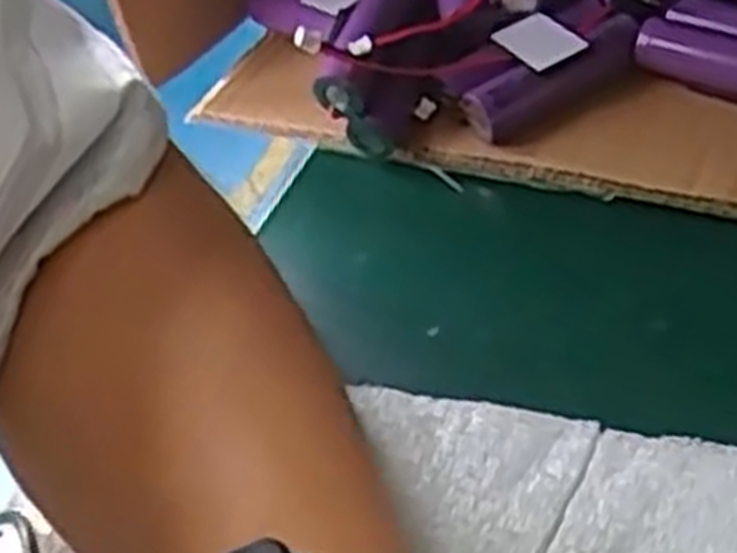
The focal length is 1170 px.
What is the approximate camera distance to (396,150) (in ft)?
1.332

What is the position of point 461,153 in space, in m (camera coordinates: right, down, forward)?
(0.032, -0.041, 0.395)

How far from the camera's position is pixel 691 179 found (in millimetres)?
350

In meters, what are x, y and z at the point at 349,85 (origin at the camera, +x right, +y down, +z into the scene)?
(-0.004, -0.061, 0.385)

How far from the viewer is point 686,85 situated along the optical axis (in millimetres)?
386

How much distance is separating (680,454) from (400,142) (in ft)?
0.562

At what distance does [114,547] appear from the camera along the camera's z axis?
261 mm

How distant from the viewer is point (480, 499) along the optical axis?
28.0cm

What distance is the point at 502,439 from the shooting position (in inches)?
11.56

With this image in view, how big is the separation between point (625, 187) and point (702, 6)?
7.6cm

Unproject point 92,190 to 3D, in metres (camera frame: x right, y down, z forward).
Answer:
(-0.061, -0.019, 0.289)

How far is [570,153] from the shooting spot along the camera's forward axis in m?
0.374

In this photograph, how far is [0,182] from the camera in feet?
0.873

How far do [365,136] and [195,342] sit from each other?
154 millimetres

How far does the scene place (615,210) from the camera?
364 millimetres
